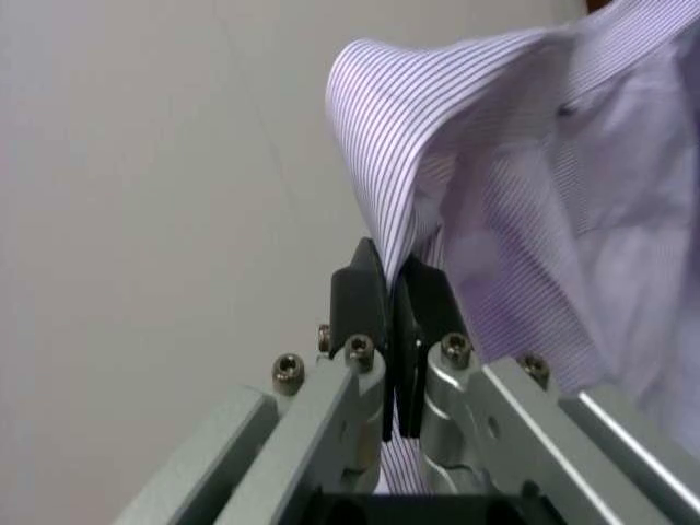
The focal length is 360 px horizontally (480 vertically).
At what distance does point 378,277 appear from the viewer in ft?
0.396

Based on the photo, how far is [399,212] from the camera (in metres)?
0.120

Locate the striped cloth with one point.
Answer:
(525, 164)

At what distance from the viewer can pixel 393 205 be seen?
12.2 cm
